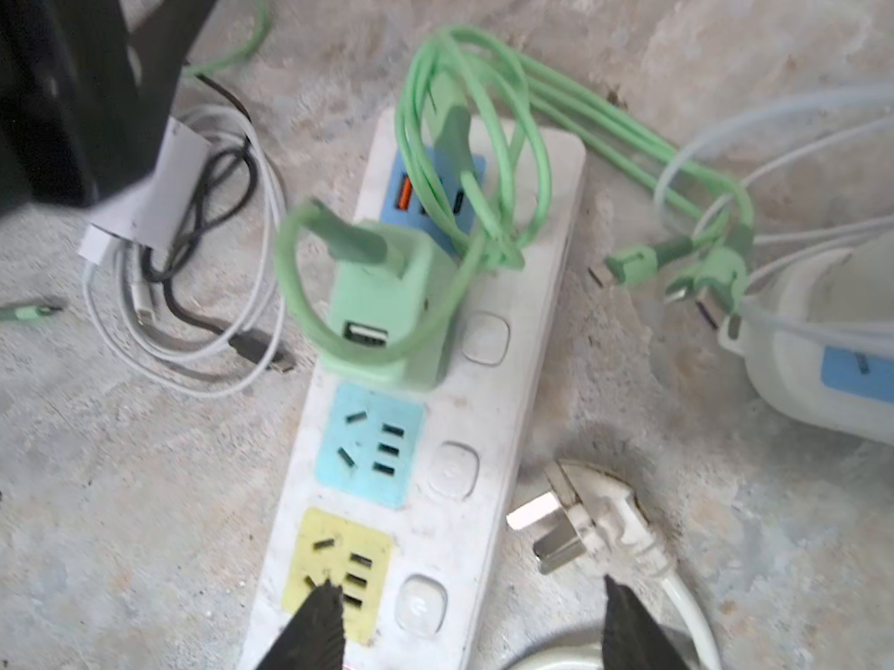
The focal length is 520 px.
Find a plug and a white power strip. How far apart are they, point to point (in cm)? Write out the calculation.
Plug: pixel (602, 527), depth ≈ 16.5 cm
White power strip: pixel (417, 533), depth ≈ 17.4 cm
Gap in the image plane ≈ 6.0 cm
Depth gap = 17.4 - 16.5 = 0.9 cm
Distance = √(gap in the image plane² + depth gap²) = √(6.0² + 0.9²) = 6.1 cm
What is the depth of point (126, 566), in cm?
22.6
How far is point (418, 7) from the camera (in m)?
0.23
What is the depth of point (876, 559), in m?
0.17
